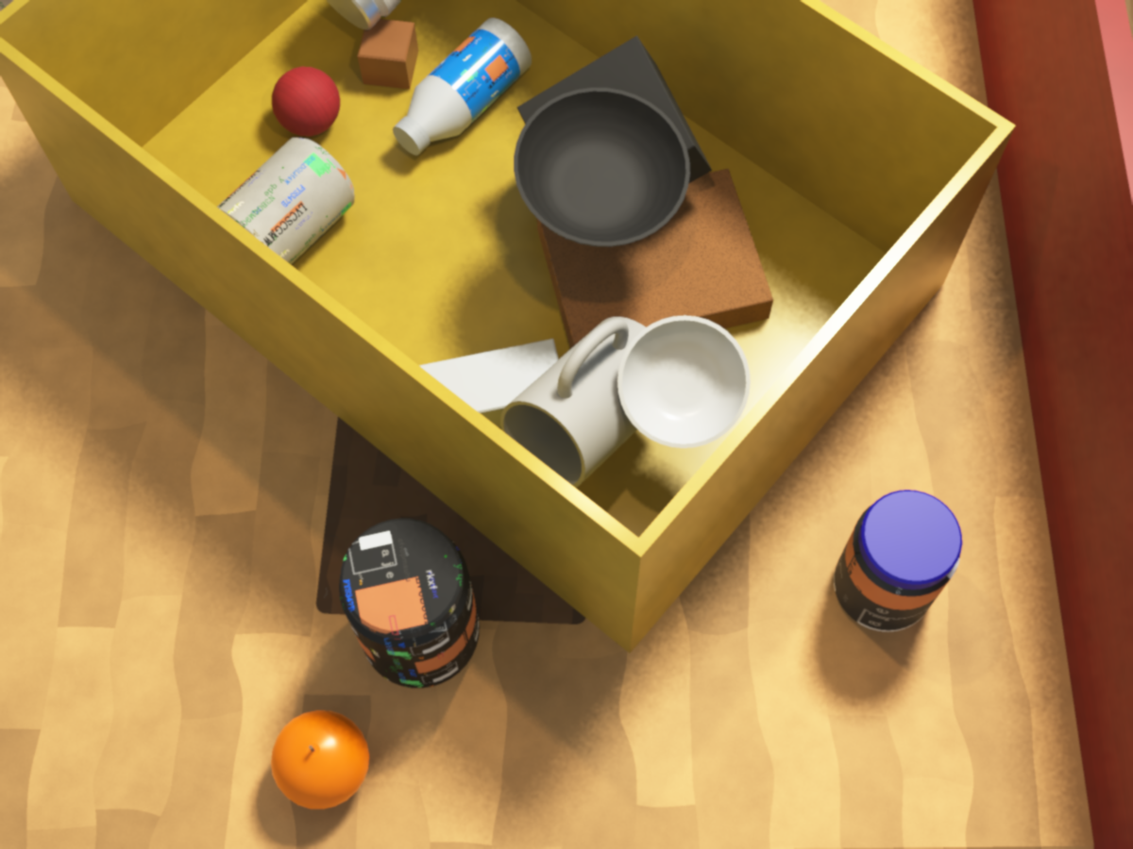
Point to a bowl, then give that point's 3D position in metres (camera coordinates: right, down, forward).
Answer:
(601,167), at (0.026, -0.192, 1.128)

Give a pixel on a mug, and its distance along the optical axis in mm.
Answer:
(576, 405), 1047 mm

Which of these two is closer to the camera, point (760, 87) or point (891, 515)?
point (891, 515)

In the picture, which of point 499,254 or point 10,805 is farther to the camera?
point 499,254

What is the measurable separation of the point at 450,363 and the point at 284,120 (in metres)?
0.267

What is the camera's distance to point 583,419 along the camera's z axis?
3.430 feet

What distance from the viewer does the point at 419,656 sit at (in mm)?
1009

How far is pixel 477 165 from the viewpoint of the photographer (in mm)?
1268

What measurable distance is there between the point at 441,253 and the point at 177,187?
277 millimetres

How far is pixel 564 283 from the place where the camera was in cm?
118.5

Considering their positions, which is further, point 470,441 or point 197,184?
point 197,184

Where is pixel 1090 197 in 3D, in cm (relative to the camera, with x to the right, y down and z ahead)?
(35.9, -15.6, 103.9)

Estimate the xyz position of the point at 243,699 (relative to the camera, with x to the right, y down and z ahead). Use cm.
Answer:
(-23.3, 19.8, 109.1)

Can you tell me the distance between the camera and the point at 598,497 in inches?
45.19

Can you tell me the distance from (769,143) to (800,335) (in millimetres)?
161

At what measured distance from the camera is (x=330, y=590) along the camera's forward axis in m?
1.122

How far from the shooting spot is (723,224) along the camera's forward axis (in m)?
1.206

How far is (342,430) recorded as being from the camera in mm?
1174

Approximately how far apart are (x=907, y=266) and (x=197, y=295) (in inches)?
21.77
